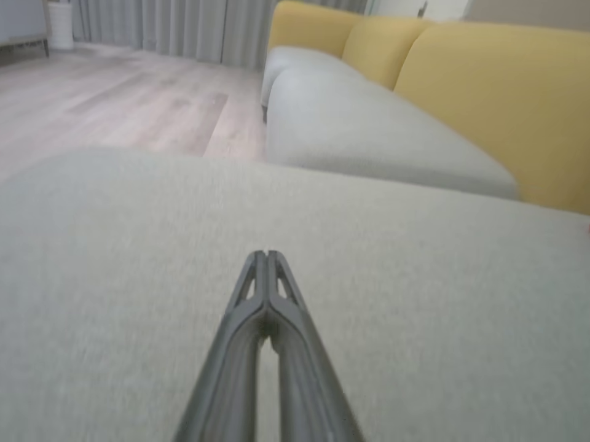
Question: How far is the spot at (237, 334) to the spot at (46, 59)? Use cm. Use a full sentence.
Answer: The spot at (237, 334) and the spot at (46, 59) sit about 314.3 centimeters from each other.

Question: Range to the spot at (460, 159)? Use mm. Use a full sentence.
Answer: In camera coordinates, the spot at (460, 159) has a depth of 734 millimeters.

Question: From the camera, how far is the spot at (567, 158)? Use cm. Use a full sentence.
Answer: The spot at (567, 158) appears at a camera distance of 70.7 centimeters.

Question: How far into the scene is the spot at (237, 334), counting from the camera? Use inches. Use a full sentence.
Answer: In this image, the depth of the spot at (237, 334) is roughly 2.7 inches.

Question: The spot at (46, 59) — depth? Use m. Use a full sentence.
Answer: The distance from the camera to the spot at (46, 59) is 2.162 meters.

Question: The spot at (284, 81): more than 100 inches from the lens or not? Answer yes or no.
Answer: No

